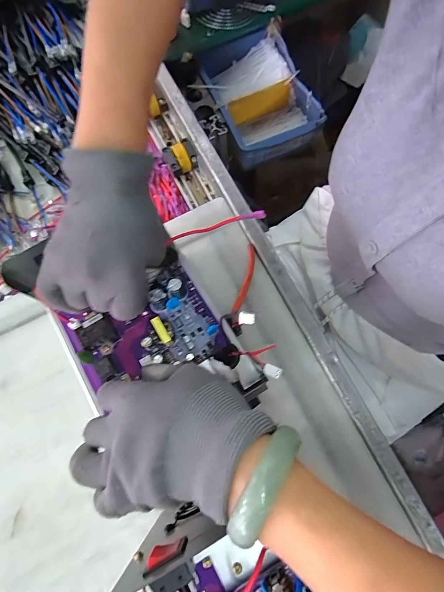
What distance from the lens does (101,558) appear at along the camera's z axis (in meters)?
0.386

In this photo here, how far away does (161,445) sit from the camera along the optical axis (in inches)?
7.98

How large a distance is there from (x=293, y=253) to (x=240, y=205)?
0.438ft

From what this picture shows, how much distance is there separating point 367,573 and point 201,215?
441mm

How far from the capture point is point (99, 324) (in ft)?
0.994

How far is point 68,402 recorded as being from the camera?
0.446 metres

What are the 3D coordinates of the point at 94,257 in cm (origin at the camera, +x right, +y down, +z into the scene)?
(-9.1, -2.8, 23.6)

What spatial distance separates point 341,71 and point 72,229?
902 mm

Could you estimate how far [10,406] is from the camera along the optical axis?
44.9cm

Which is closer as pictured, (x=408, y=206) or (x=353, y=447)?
(x=408, y=206)

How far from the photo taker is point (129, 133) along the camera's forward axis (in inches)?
9.68

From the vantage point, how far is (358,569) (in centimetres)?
15.8

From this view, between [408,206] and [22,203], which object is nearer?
[408,206]

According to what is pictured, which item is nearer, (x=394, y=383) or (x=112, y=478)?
(x=112, y=478)

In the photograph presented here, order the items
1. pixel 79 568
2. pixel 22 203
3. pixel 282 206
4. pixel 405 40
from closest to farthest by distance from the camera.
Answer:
1. pixel 405 40
2. pixel 79 568
3. pixel 22 203
4. pixel 282 206

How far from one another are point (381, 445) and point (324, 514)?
278 millimetres

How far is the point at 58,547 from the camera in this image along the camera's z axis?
0.396m

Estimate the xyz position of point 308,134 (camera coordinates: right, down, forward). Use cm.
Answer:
(15.5, -29.2, 59.6)

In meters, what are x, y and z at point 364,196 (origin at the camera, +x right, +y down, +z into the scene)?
(0.107, -0.075, 0.248)

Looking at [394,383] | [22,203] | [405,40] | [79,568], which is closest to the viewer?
[405,40]

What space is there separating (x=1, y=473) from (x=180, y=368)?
13.82 inches

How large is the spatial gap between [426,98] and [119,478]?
0.303 m

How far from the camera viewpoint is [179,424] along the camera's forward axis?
0.204 m
